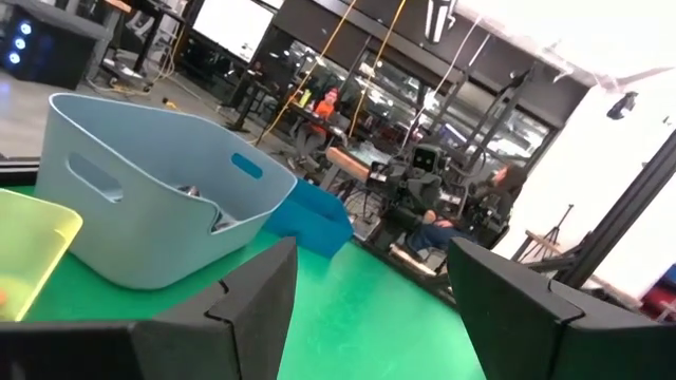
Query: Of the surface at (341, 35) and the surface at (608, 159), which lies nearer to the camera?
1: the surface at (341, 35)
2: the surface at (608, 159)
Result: 2
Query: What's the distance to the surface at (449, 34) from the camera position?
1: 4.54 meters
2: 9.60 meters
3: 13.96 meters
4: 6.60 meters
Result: 1
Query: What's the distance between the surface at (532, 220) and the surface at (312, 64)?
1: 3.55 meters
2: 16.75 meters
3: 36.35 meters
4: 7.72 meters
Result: 1
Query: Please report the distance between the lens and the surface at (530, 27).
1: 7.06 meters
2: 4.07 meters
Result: 2
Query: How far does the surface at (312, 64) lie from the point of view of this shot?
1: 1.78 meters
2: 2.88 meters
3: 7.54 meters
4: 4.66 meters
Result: 4
